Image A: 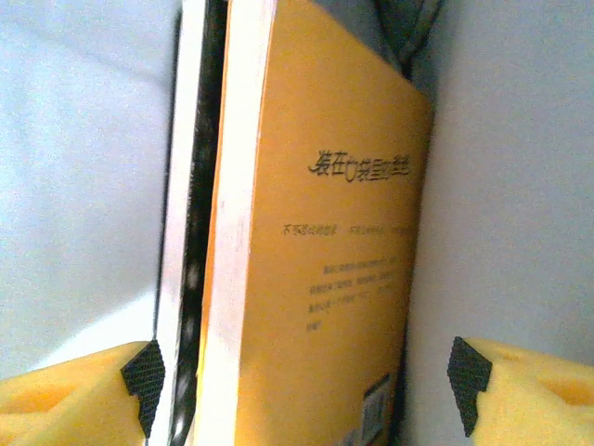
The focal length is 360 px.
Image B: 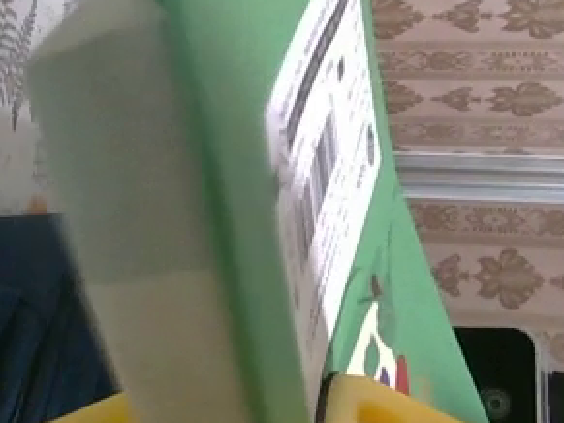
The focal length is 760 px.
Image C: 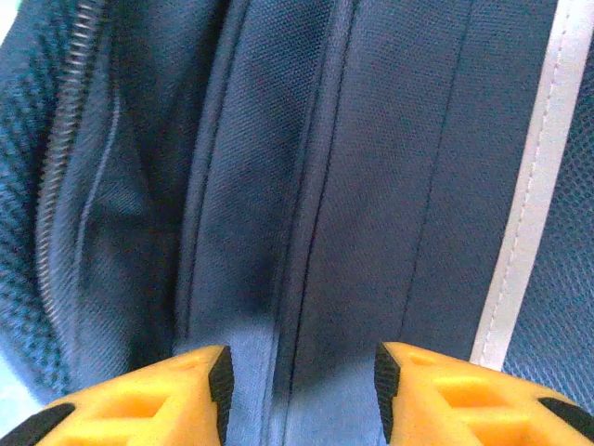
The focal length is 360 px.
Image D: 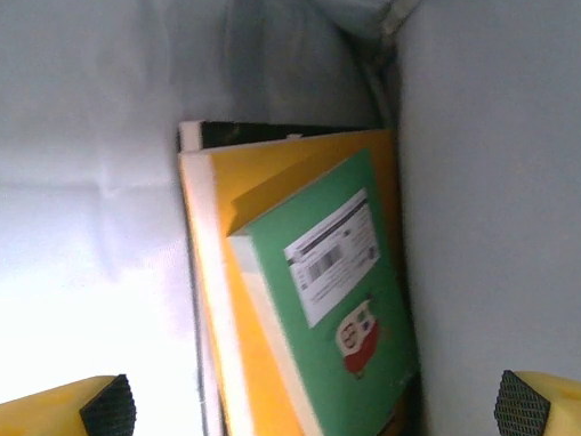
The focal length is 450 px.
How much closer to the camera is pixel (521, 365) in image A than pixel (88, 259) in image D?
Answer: 5.7 in
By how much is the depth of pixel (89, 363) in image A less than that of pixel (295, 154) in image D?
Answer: 5.9 in
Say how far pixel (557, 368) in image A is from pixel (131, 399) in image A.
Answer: about 3.5 in
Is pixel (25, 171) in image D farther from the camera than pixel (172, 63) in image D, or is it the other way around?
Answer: pixel (172, 63) in image D
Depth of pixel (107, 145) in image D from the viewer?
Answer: about 8.7 in
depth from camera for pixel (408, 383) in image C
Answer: about 2.7 in
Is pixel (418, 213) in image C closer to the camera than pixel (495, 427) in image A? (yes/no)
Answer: no
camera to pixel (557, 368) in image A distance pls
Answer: about 2.8 in
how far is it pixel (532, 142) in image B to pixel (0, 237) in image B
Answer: about 25.8 in
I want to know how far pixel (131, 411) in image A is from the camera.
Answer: about 3.1 in
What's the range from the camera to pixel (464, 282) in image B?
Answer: about 33.5 in
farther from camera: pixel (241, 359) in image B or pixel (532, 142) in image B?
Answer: pixel (532, 142) in image B
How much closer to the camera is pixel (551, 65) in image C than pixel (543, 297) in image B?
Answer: 29.1 in
